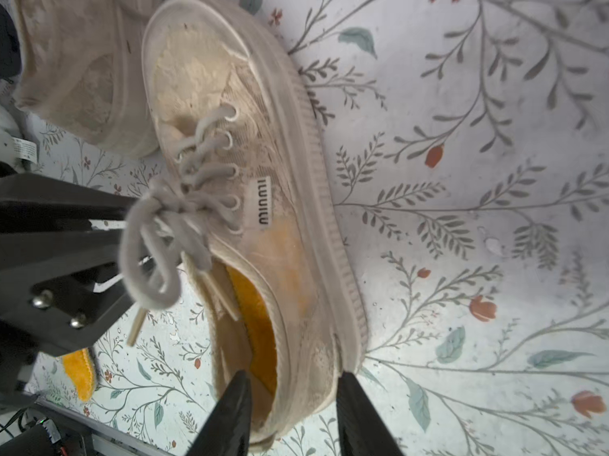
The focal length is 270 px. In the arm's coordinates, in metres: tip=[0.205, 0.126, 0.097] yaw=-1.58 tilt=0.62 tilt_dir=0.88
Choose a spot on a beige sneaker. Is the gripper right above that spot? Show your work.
Beige sneaker: at (250, 223)
Going straight down, the gripper lands at: (341, 334)
Error right in the image ~ -0.038 m
Error up in the image ~ 0.053 m
Image right, in the arm's axes = (cos(yaw), sin(yaw)) = (cos(-1.58), sin(-1.58)) = (-0.009, -1.000)
Image up, in the arm's axes = (-sin(yaw), cos(yaw)) = (1.000, -0.009)
Move = error right * image right + error up * image up = -0.038 * (-0.009, -1.000) + 0.053 * (1.000, -0.009) = (0.053, 0.038) m
Target = tip + move = (0.205, 0.126) + (0.053, 0.038) = (0.258, 0.164) m
Distance to move = sqrt(0.053**2 + 0.038**2) = 0.065 m
Lined up (within 0.02 m)? 0.065 >= 0.02, so no
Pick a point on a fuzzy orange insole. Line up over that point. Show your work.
Fuzzy orange insole: at (78, 363)
Going straight down, the gripper lands at: (341, 334)
Error right in the image ~ -0.346 m
Error up in the image ~ -0.120 m
Image right, in the arm's axes = (cos(yaw), sin(yaw)) = (cos(-1.58), sin(-1.58)) = (-0.009, -1.000)
Image up, in the arm's axes = (-sin(yaw), cos(yaw)) = (1.000, -0.009)
Move = error right * image right + error up * image up = -0.346 * (-0.009, -1.000) + (-0.120) * (1.000, -0.009) = (-0.117, 0.347) m
Target = tip + move = (0.205, 0.126) + (-0.117, 0.347) = (0.088, 0.473) m
Distance to move = sqrt((-0.117)**2 + 0.347**2) = 0.366 m
Lined up before the move (within 0.02 m)? 0.366 >= 0.02, so no
